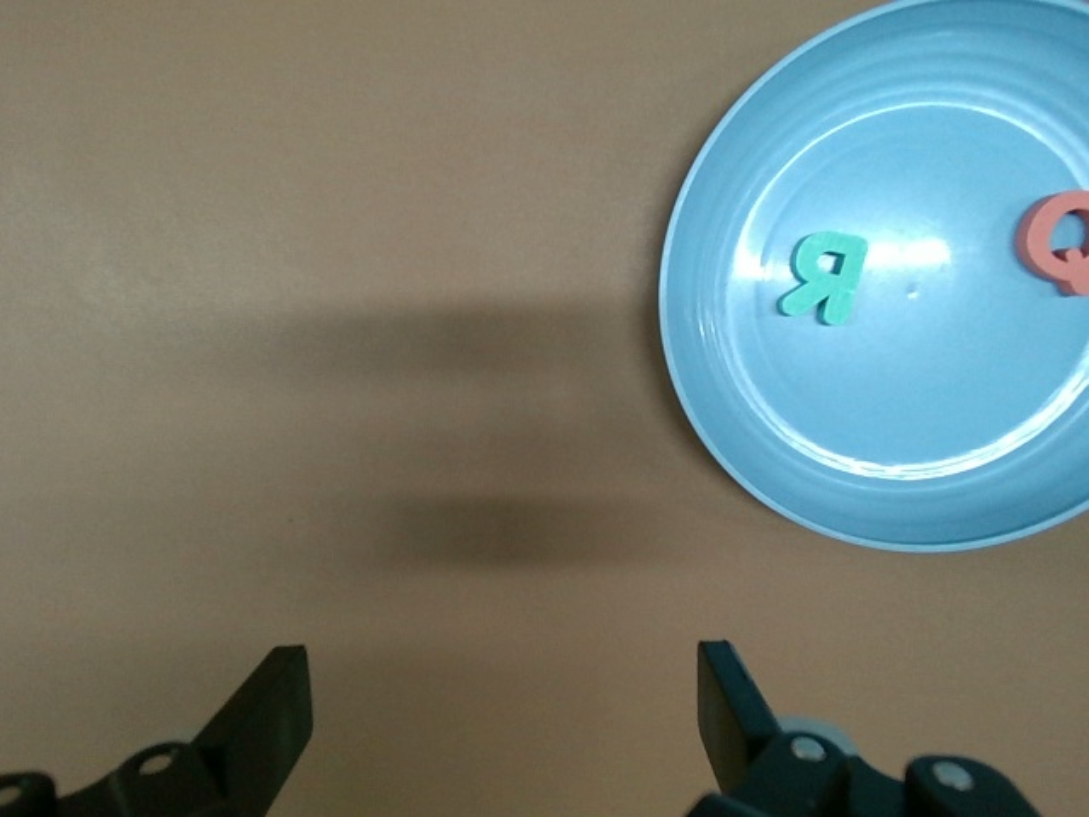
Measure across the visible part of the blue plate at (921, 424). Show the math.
Actual size ≈ 14.1 cm
Edges: (662, 275), (1035, 275)
Size in the image = 1035 - 662 = 373 px
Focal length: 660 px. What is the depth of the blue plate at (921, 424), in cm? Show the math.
Distance = focal length × actual size / size in the image = 660 × 14.1 / 373 = 24.9 cm
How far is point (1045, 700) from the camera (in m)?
0.277
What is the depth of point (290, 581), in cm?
31.4
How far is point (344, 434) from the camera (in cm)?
29.7
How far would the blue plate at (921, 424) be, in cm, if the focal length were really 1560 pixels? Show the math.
Distance = focal length × actual size / size in the image = 1560 × 14.1 / 373 = 59.0 cm
